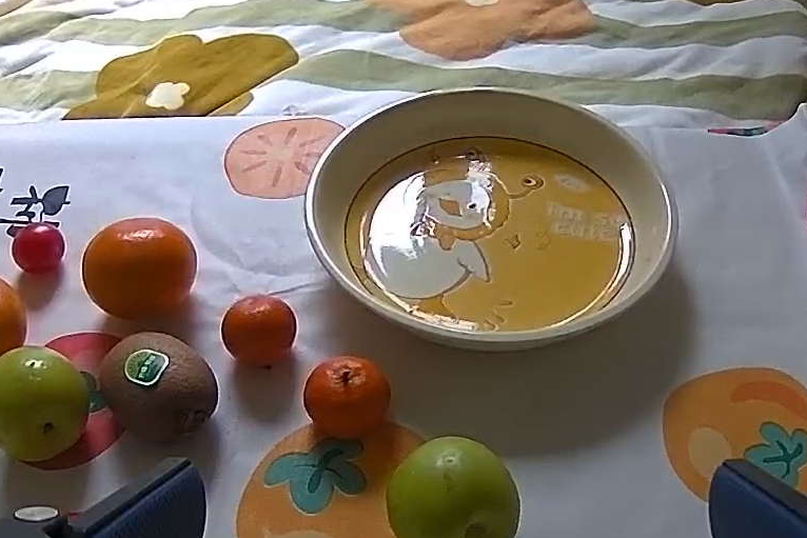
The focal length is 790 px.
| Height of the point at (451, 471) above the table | 0.048 meters |
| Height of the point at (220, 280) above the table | 0.000 meters |
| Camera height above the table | 0.316 meters |
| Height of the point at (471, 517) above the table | 0.041 meters |
